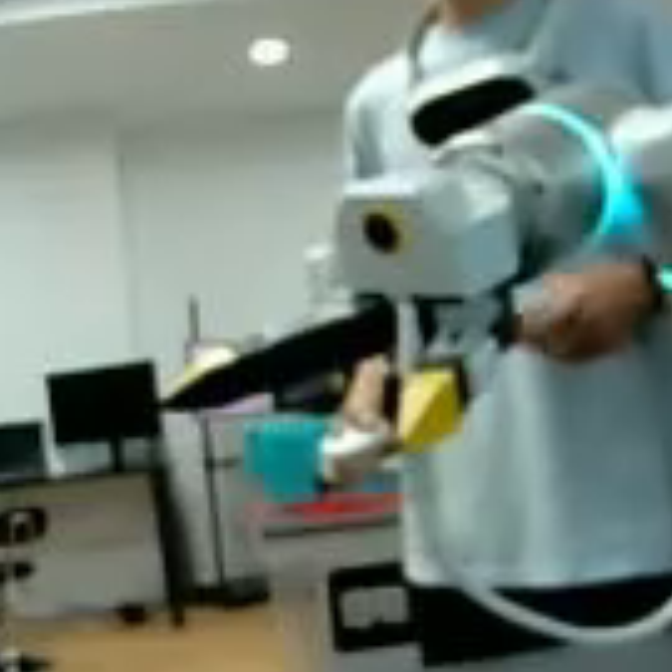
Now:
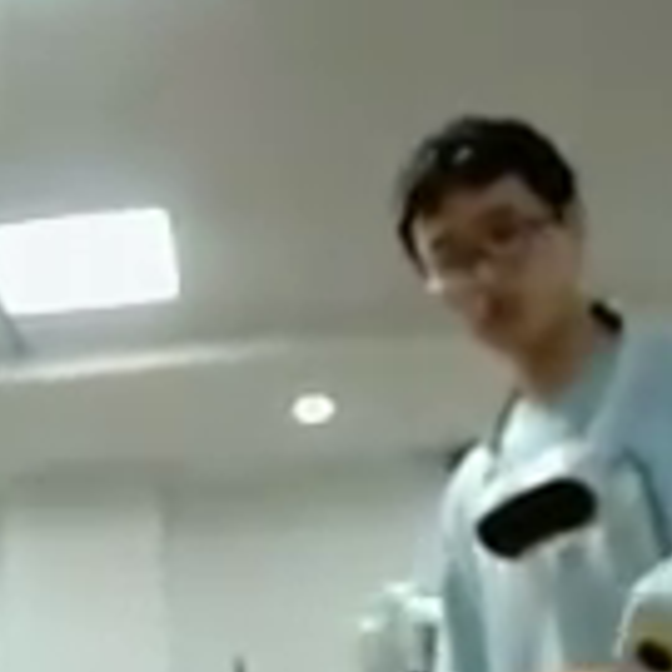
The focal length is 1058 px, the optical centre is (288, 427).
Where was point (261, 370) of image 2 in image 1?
[218, 13]
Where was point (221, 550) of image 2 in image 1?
[176, 190]
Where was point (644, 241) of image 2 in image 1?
out of view
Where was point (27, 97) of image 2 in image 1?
out of view
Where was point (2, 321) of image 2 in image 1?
out of view
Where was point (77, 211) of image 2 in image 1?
out of view
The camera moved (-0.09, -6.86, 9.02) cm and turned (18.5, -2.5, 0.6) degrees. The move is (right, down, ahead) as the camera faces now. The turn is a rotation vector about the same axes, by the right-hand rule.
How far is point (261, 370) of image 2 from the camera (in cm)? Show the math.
Same point in image 1: (218, 13)
Lens distortion: too large to triangulate
Depth ≈ 412.9 cm
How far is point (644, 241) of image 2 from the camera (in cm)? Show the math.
Same point in image 1: out of view, so can't triangulate
Depth ≈ 364.3 cm
